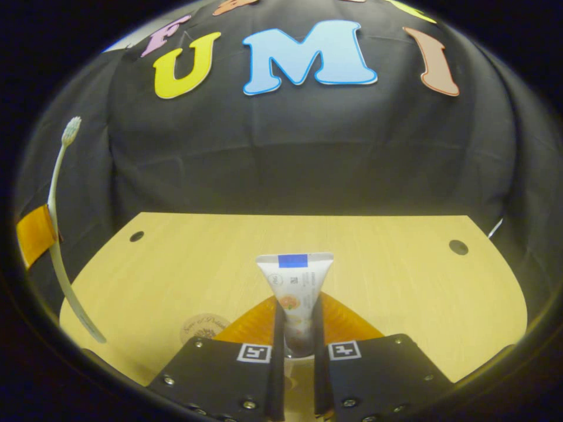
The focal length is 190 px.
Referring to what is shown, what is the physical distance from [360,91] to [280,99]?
209 millimetres

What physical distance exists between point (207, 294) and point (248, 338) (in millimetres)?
236

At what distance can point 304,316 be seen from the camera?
11.6 centimetres

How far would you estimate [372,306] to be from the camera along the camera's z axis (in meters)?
0.220

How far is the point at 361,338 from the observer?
0.233 ft

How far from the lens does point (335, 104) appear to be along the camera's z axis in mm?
386

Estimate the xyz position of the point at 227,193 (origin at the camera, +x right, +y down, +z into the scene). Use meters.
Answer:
(-0.177, -0.065, 0.601)

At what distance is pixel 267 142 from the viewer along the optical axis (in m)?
0.488

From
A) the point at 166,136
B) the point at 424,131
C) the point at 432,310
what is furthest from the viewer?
the point at 166,136

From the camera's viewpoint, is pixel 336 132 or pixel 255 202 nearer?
pixel 336 132

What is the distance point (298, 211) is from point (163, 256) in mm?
404

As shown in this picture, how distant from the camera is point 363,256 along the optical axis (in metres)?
0.324

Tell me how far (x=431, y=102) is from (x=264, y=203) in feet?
2.005

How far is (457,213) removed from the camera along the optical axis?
1.385 feet

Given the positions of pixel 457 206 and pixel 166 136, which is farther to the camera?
pixel 166 136

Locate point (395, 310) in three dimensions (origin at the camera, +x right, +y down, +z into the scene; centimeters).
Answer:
(16.5, 16.7, 20.2)

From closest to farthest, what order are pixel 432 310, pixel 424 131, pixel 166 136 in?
pixel 432 310 < pixel 424 131 < pixel 166 136

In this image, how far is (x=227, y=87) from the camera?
16.80 inches

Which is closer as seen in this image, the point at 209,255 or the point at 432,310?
the point at 432,310

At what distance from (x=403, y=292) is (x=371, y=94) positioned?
19.39 inches

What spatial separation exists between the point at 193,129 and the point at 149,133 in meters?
0.226

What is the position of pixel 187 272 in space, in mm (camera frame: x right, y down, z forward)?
(-189, 134, 321)

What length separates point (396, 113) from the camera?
1.133 feet
